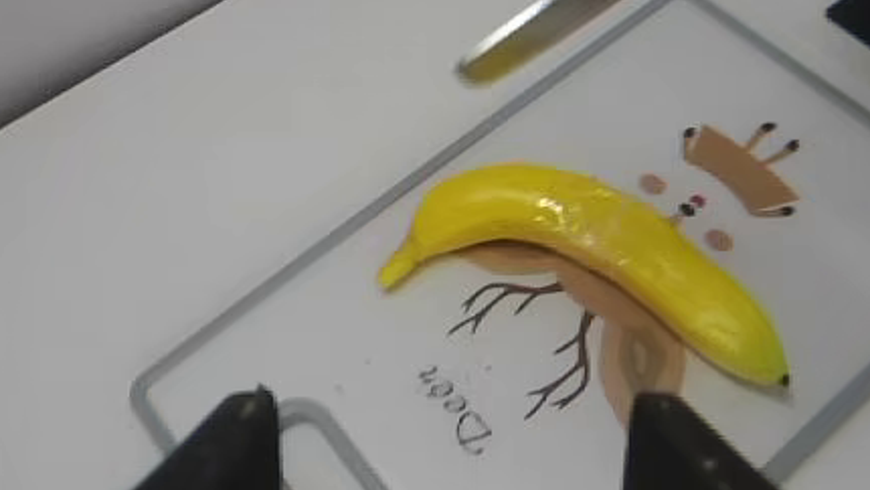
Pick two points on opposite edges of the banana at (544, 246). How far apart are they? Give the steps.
Actual size ≈ 15.8 cm
Edge pixels: (415, 213), (754, 301)
Apparent size = sqrt((754 - 415)^2 + (301 - 213)^2) = 350 px
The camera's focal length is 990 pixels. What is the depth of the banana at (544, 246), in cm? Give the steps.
Depth = focal length * actual size / apparent size = 990 * 15.8 / 350 = 44.7 cm
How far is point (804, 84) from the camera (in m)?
0.521
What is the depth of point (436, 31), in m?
0.574
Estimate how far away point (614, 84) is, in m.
0.535
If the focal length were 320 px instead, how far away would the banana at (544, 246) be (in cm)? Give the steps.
Depth = focal length * actual size / apparent size = 320 * 15.8 / 350 = 14.4 cm
